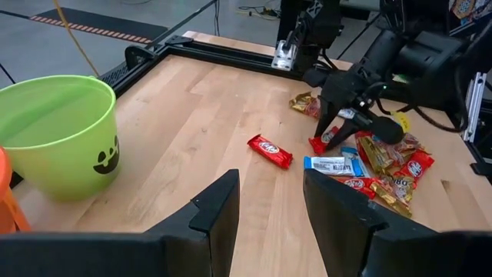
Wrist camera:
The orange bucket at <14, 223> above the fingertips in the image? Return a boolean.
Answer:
false
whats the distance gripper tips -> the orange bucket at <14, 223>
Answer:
~25.7 cm
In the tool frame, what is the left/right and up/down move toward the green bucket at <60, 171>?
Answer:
22.9 cm left, 7.7 cm down
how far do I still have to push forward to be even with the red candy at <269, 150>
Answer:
~29.9 cm
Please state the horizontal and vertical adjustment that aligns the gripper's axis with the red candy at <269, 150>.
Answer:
2.6 cm right, 10.5 cm down
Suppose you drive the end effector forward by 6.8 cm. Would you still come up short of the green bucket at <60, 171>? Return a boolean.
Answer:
true
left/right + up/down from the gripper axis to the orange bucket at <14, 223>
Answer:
22.3 cm left, 9.2 cm down
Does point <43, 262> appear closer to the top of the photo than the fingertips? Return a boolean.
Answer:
false
